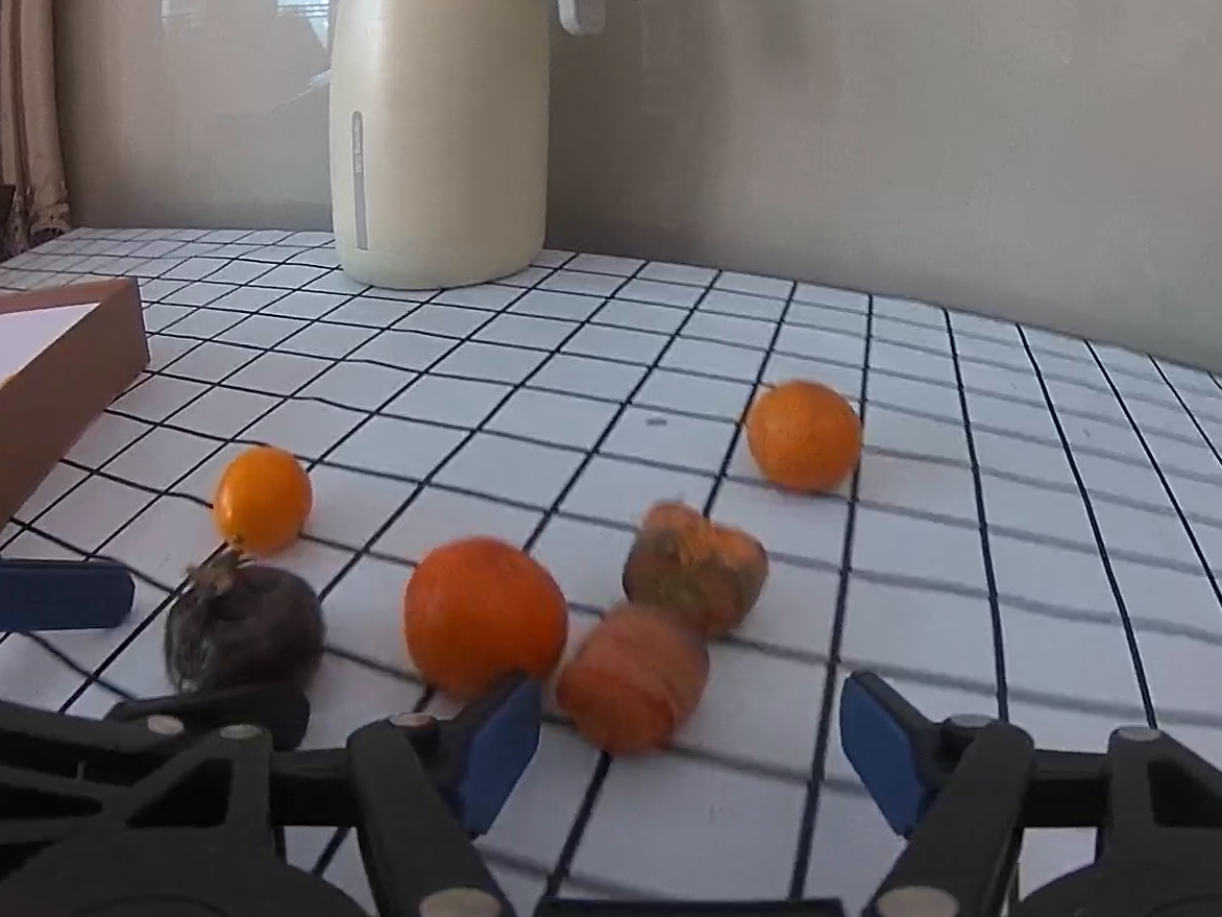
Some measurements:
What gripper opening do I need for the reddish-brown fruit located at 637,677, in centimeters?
3.4 cm.
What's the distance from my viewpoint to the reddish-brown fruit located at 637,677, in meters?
0.162 m.
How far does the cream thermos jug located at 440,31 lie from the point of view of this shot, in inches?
13.6 in.
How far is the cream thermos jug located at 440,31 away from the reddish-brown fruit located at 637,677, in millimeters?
361 mm.
